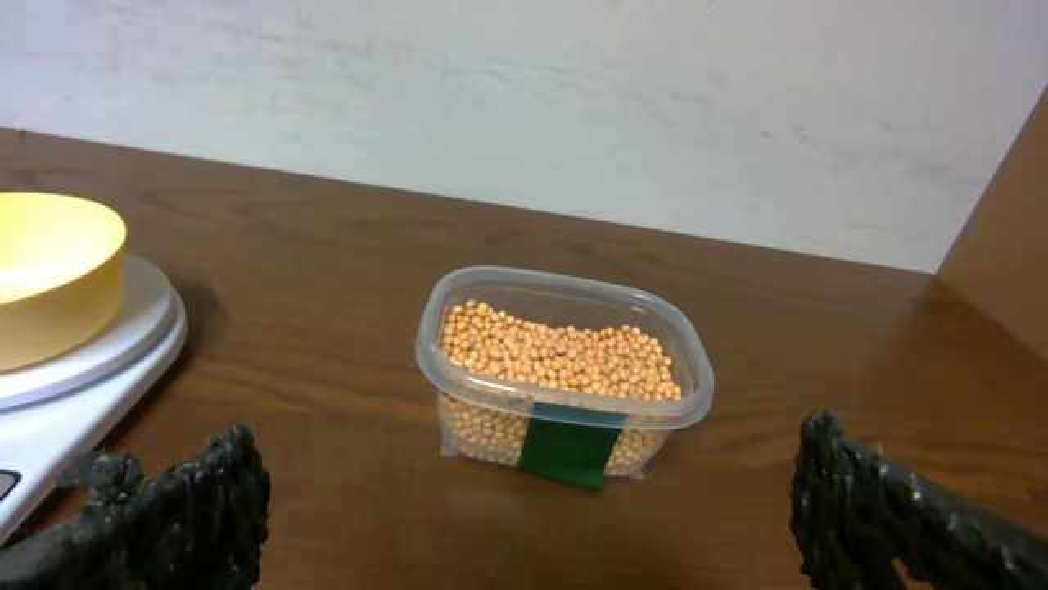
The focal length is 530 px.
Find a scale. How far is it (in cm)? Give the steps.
Pixel: (67, 395)
Edge pixels: (36, 364), (107, 432)
Span in pixels = sqrt((107 - 36)**2 + (432 - 364)**2) = 98 px
Actual span ~ 4.6 cm
Distance from the camera = focal length * actual span / span in pixels = 530 * 4.6 / 98 = 24.9 cm
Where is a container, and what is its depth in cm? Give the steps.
Pixel: (485, 403)
Edge pixels: (417, 348), (711, 404)
Span in pixels = sqrt((711 - 417)**2 + (404 - 348)**2) = 299 px
Actual span ~ 15.1 cm
Distance from the camera = focal length * actual span / span in pixels = 530 * 15.1 / 299 = 26.8 cm
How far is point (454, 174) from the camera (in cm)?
60.3
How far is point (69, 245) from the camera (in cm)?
30.8
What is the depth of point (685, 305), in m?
0.490
